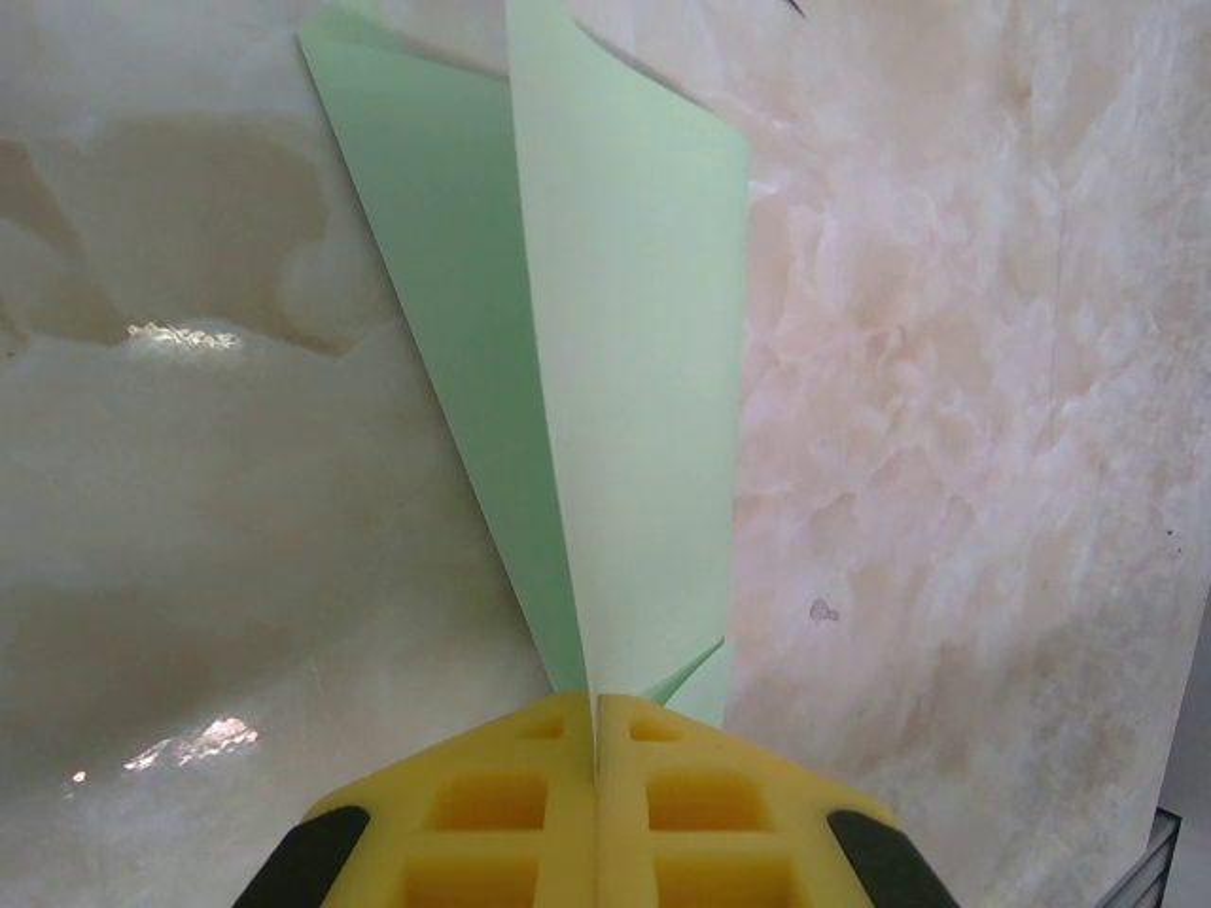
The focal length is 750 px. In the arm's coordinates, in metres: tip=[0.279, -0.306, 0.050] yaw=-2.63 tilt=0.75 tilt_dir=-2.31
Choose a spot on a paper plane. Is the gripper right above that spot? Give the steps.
Paper plane: pixel (606, 379)
Spot straight below the gripper: (450, 630)
Offset right in the image ≈ 0.031 m
Offset up in the image ≈ 0.039 m
Image right, in the arm's axes = (cos(yaw), sin(yaw)) = (cos(-2.63), sin(-2.63)) = (-0.872, -0.490)
Image up, in the arm's axes = (-sin(yaw), cos(yaw)) = (0.490, -0.872)
Move = offset right × image right + offset up × image up = 0.031 × (-0.872, -0.490) + 0.039 × (0.490, -0.872) = (-0.008, -0.049) m
New position = tip + move = (0.279, -0.306) + (-0.008, -0.049) = (0.271, -0.355) m
Distance to move = √((-0.008)² + (-0.049)²) = 0.050 m
Lined up (within 0.02 m)? 0.050 ≥ 0.02, so no
